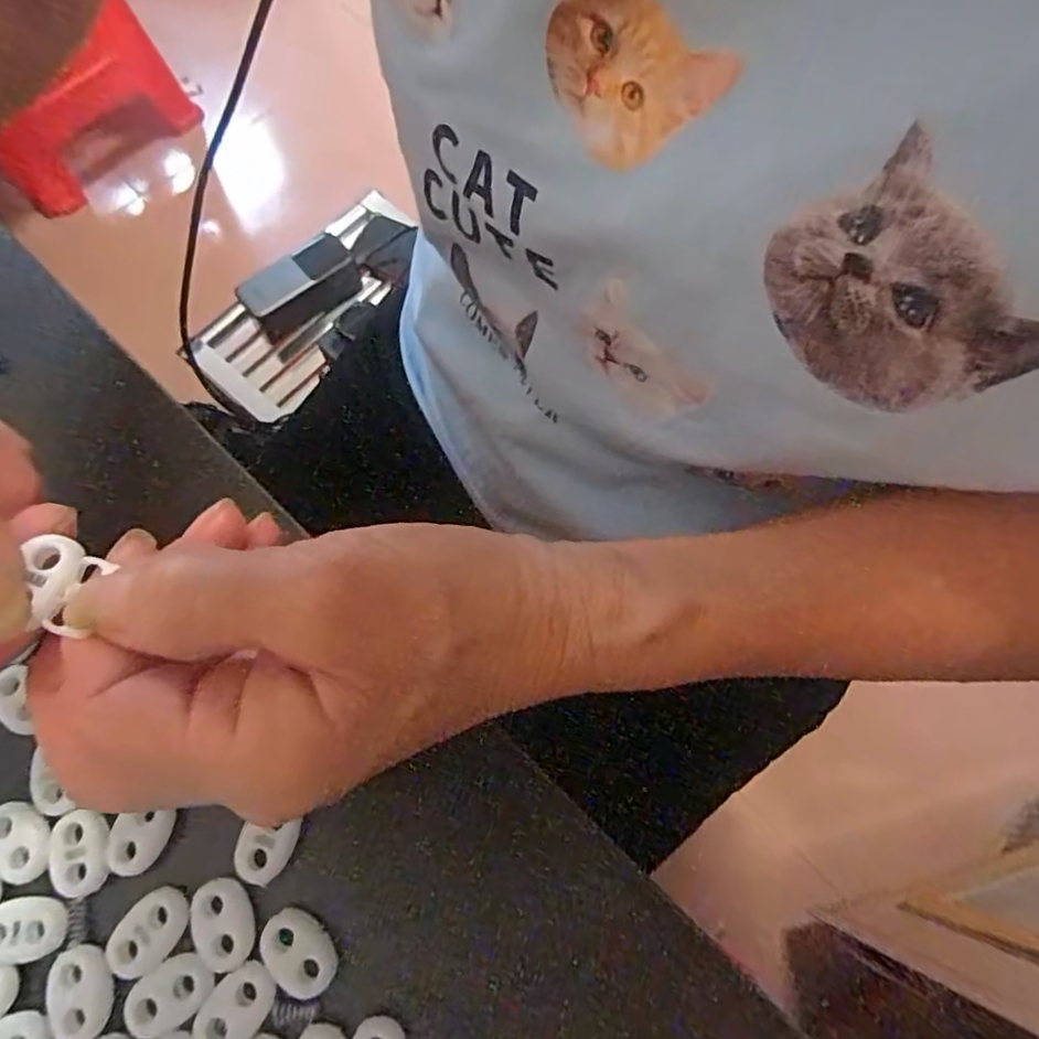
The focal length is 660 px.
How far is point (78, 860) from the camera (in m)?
0.18
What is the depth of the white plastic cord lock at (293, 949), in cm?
17.5
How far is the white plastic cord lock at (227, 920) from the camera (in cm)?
17.7
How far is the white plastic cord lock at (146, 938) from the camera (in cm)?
17.6
